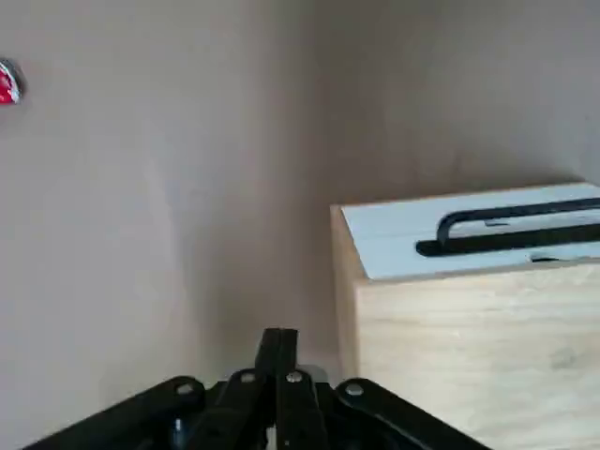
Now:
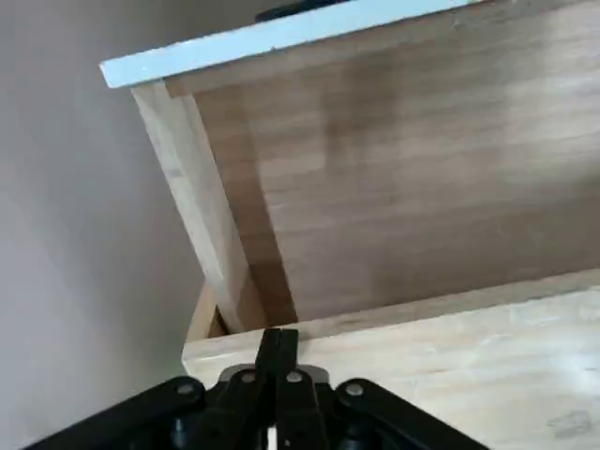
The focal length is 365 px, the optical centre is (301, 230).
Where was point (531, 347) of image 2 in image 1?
[545, 299]
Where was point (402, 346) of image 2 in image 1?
[477, 289]
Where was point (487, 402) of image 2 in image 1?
[517, 335]
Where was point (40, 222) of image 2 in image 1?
[181, 209]
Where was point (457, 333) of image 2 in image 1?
[507, 284]
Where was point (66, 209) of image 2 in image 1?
[203, 202]
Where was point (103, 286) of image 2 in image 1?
[210, 265]
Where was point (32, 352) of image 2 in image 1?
[134, 315]
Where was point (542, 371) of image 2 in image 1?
[549, 316]
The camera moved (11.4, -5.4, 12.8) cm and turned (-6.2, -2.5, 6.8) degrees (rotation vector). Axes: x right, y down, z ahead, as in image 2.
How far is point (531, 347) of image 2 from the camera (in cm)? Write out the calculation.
Same point in image 1: (545, 299)
Lens distortion: small
With the camera's turn undone = (545, 299) rotated by (6.2, 2.5, -6.8) degrees = (570, 230)
Shift in y = 230 − 347 = -117 px
Pixels from centre = 230 − 230 = 0 px
Depth = (focal length × move down − pixels from centre × move ahead) ÷ shift = (365 × (-5.4) − 0 × 12.8) ÷ (-117) = (-1971 − 0) ÷ (-117) = -1971 ÷ (-117) = 16.8 cm
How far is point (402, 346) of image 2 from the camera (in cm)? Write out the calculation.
Same point in image 1: (477, 289)
Lens distortion: small
With the camera's turn undone = (477, 289) rotated by (6.2, 2.5, -6.8) degrees = (499, 228)
Shift in y = 228 − 346 = -118 px
Pixels from centre = 228 − 230 = -2 px
Depth = (focal length × move down − pixels from centre × move ahead) ÷ shift = (365 × (-5.4) − (-2) × 12.8) ÷ (-118) = (-1971 − (-25.6)) ÷ (-118) = -1945.4 ÷ (-118) = 16.5 cm
